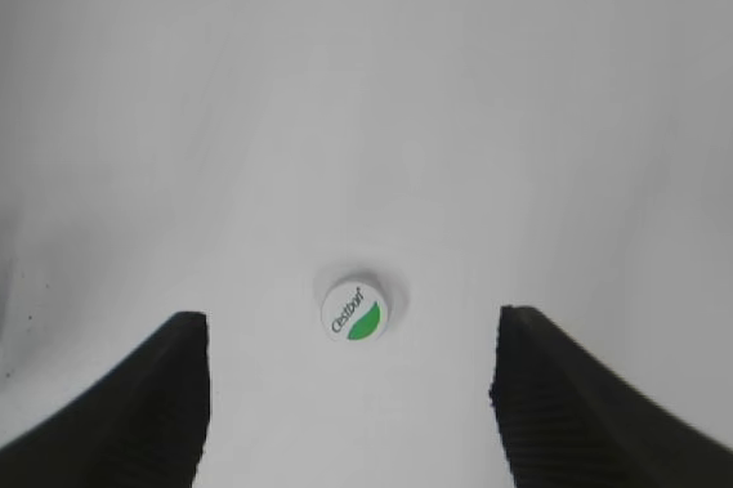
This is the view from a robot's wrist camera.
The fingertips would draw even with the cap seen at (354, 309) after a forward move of 6.3 inches.
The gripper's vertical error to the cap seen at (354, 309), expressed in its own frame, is 3.6 inches down.
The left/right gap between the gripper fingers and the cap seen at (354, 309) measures 0.1 inches right.
